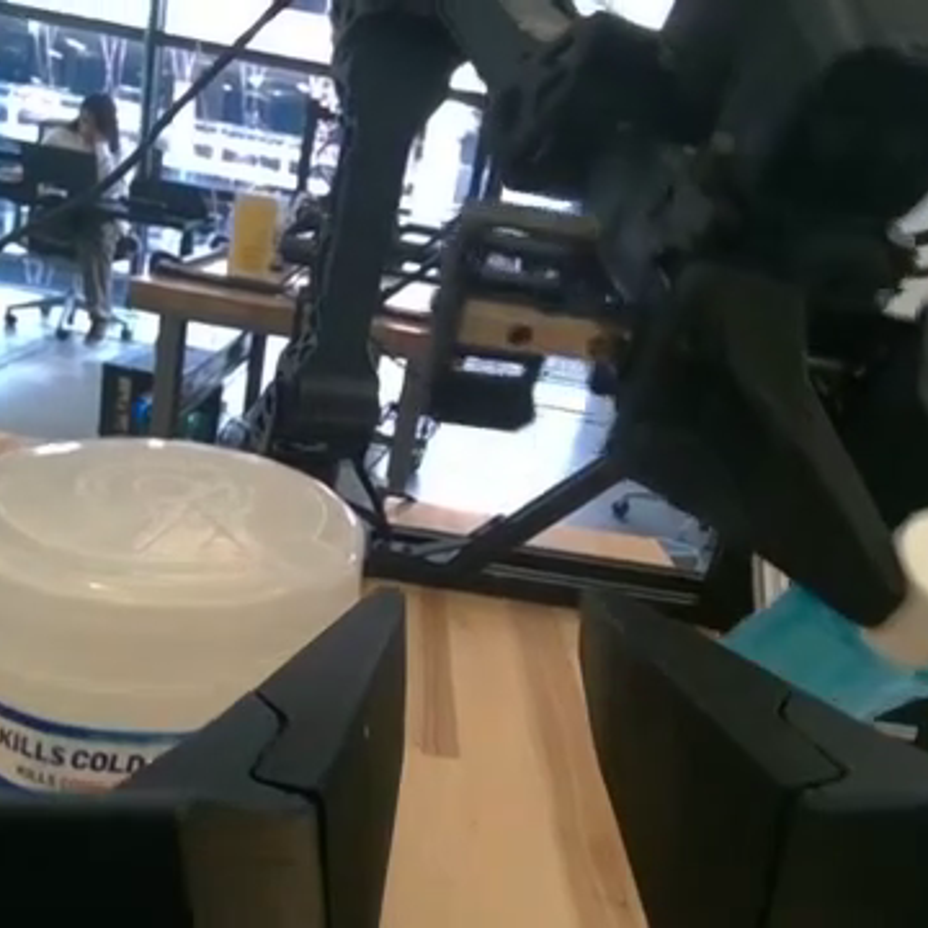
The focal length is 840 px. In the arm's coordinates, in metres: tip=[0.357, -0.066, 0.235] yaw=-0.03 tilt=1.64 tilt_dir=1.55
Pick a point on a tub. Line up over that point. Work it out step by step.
Tub: pixel (153, 619)
Going straight down, the gripper lands: below the image
Offset right in the image ≈ -0.060 m
Offset up in the image ≈ 0.059 m
Image right, in the arm's axes = (cos(yaw), sin(yaw)) = (cos(-0.03), sin(-0.03)) = (1.000, -0.030)
Image up, in the arm's axes = (-sin(yaw), cos(yaw)) = (0.030, 1.000)
Move = offset right × image right + offset up × image up = -0.060 × (1.000, -0.030) + 0.059 × (0.030, 1.000) = (-0.058, 0.061) m
Goal = tip + move = (0.357, -0.066) + (-0.058, 0.061) = (0.299, -0.005) m
Length of the move = √((-0.058)² + 0.061²) = 0.084 m
Lined up already (within 0.02 m)? 0.084 ≥ 0.02, so no
